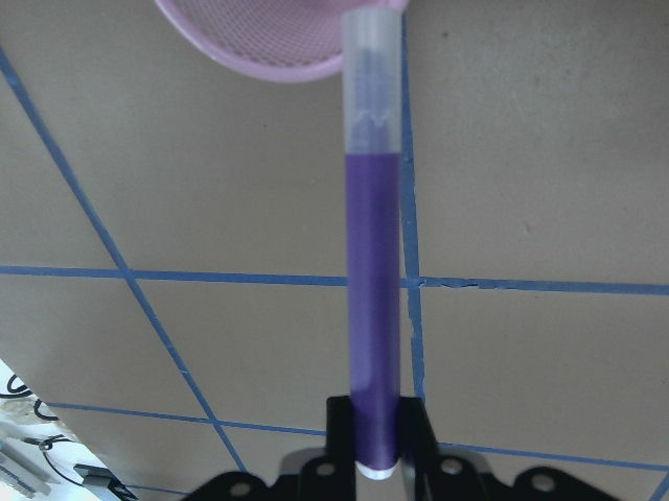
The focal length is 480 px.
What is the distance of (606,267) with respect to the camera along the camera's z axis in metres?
0.316

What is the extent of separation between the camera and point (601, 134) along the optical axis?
0.258 meters

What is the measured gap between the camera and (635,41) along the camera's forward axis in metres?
0.226

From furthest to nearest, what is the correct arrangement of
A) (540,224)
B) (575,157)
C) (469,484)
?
(540,224) > (575,157) > (469,484)

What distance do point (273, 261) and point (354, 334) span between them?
0.777ft

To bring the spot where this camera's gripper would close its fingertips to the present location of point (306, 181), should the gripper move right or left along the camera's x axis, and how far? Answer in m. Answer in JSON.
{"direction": "left", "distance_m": 0.032}

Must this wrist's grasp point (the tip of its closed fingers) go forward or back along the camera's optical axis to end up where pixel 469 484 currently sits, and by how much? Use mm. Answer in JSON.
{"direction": "back", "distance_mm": 54}

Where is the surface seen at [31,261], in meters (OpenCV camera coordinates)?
(-0.268, 0.008, 0.424)

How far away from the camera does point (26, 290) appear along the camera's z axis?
45.6 centimetres

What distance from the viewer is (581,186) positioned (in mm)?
281

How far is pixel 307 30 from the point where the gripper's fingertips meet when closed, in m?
0.150

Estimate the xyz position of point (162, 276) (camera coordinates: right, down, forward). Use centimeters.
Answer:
(-14.6, 2.0, 40.5)

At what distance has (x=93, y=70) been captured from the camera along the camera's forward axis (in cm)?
28.8

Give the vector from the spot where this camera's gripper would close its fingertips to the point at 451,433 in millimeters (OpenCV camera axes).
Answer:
(102, 125, 328)

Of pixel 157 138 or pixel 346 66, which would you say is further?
pixel 157 138

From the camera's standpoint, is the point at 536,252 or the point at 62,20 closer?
the point at 62,20

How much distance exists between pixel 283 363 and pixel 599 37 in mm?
356

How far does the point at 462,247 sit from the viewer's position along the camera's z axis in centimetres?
32.7

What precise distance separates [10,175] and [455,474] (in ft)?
1.256

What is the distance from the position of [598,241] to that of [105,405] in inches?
22.31

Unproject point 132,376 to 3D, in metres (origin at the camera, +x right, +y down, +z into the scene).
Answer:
(-0.224, 0.135, 0.529)

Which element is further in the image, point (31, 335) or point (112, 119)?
point (31, 335)

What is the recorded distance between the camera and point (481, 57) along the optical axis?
0.799ft

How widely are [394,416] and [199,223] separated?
0.833 feet

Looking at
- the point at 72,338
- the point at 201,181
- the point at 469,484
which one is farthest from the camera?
the point at 72,338

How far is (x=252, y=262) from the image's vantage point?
1.227 feet
